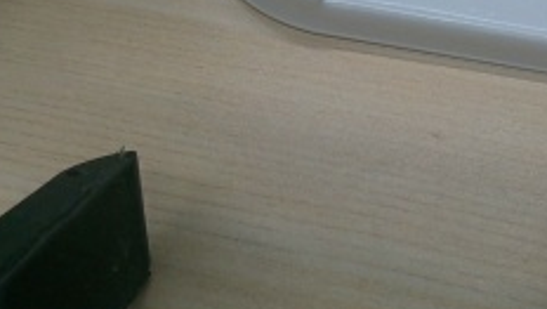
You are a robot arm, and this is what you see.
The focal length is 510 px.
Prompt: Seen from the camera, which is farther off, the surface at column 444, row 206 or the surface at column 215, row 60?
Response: The surface at column 215, row 60.

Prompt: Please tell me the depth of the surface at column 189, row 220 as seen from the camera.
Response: About 104 mm.

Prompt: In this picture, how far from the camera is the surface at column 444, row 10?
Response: About 107 mm.

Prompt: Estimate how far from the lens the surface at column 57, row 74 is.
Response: About 123 mm.

